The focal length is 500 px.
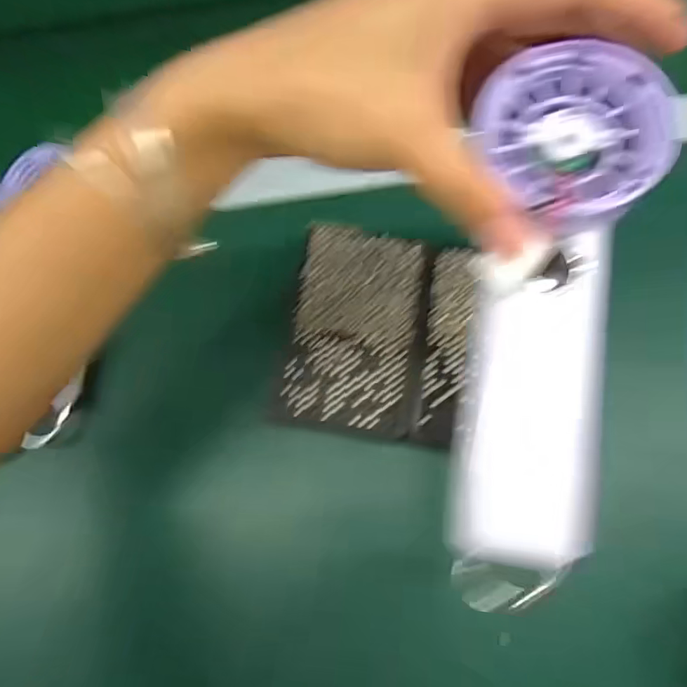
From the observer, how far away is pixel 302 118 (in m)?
0.169

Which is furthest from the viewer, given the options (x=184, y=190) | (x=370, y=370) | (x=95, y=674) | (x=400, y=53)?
(x=95, y=674)

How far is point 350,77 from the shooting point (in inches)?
6.41

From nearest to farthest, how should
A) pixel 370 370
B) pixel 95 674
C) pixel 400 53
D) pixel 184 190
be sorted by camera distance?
pixel 400 53
pixel 184 190
pixel 370 370
pixel 95 674

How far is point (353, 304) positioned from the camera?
339mm

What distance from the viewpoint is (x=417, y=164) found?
0.560 ft

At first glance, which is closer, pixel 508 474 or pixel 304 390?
pixel 508 474

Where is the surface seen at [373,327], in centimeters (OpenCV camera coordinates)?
(2.1, -1.1, 33.7)

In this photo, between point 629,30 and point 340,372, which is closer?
point 629,30

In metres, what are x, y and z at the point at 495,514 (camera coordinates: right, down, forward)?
(0.053, 0.059, 0.176)

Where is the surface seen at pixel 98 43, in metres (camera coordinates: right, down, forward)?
(-0.359, -0.442, 0.739)

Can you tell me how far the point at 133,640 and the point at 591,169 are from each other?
445mm

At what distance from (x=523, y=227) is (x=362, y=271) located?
18.0 centimetres

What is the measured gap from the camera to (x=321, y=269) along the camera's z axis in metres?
0.345

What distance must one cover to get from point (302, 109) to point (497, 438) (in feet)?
0.433

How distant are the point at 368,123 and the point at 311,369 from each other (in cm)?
19.2

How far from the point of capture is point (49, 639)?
361 mm

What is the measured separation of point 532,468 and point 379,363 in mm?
164

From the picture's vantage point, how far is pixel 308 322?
33.9cm

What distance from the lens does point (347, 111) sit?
0.167 m

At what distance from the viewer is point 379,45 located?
0.159m

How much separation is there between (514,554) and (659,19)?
0.594 feet

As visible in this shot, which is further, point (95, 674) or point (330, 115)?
point (95, 674)
